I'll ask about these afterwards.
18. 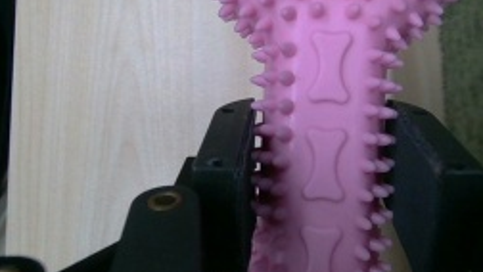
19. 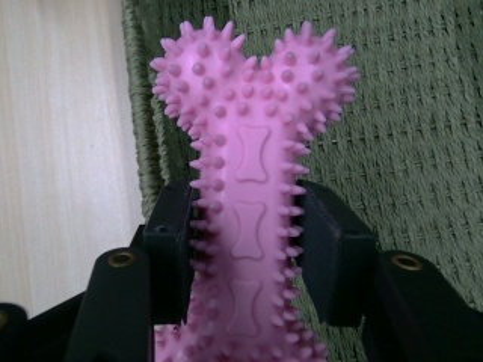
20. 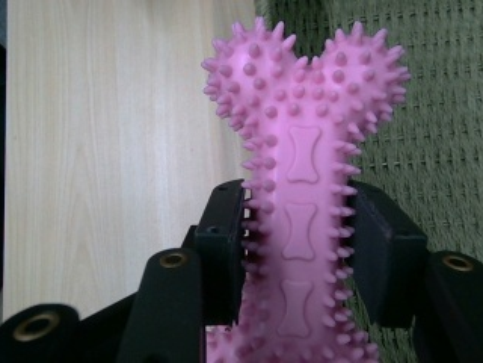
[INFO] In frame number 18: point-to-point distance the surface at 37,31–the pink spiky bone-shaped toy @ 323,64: 21.3 centimeters
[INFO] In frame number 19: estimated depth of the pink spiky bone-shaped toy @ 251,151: 8.8 centimeters
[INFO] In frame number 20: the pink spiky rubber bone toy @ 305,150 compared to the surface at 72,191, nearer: The pink spiky rubber bone toy @ 305,150
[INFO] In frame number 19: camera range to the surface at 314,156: 25.6 centimeters
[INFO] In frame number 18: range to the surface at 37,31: 24.6 centimeters
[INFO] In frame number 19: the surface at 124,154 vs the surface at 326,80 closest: The surface at 326,80
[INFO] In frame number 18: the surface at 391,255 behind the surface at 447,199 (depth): 13.9 centimeters
